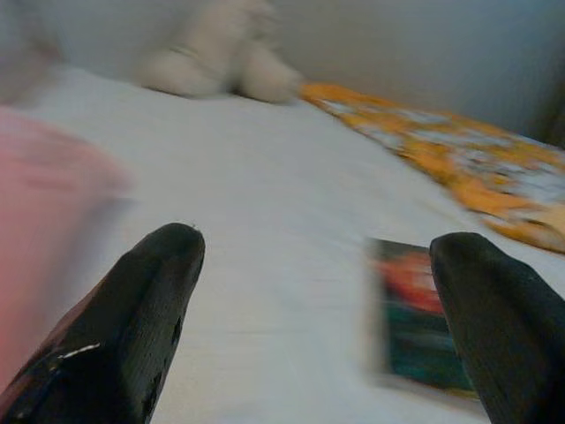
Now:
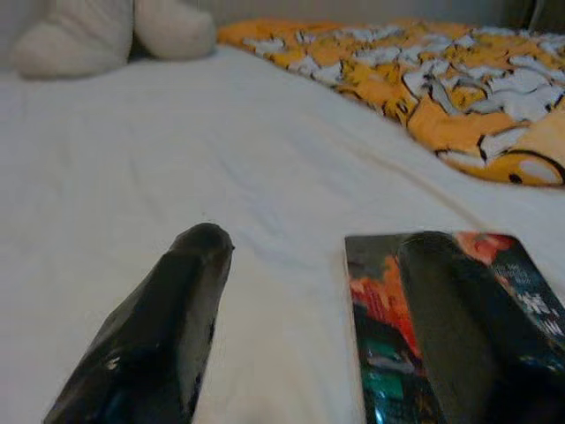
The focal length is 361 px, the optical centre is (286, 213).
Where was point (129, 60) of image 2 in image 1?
[225, 92]
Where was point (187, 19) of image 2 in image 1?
[281, 73]
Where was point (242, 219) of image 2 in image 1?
[341, 221]
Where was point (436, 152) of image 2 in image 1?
[476, 212]
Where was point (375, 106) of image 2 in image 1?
[427, 171]
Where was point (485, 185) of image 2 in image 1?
[512, 241]
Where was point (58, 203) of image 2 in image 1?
[206, 181]
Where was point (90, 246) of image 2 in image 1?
[239, 212]
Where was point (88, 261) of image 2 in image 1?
[241, 220]
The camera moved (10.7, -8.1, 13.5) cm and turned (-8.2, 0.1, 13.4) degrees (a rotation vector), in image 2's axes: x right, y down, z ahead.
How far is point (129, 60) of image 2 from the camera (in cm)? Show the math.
Match in image 1: (225, 92)
Lens distortion: small
With the camera's turn undone = (225, 92) rotated by (8.2, -0.1, -13.4) degrees = (187, 51)
Disparity in x = 187 - 129 = 58 px
Pixels from centre = 187 - 286 = -99 px
Depth = (focal length · move right - pixels from centre · move ahead) / disparity = (361 · 10.7 - (-99) · 13.5) / 58 = (3862.7 - (-1336.5)) / 58 = 5199.2 / 58 = 89.6 cm
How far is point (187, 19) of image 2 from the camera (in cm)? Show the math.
Match in image 1: (281, 73)
Lens distortion: small
With the camera's turn undone = (281, 73) rotated by (8.2, -0.1, -13.4) degrees = (239, 16)
Disparity in x = 239 - 187 = 52 px
Pixels from centre = 239 - 286 = -47 px
Depth = (focal length · move right - pixels from centre · move ahead) / disparity = (361 · 10.7 - (-47) · 13.5) / 52 = (3862.7 - (-634.5)) / 52 = 4497.2 / 52 = 86.5 cm
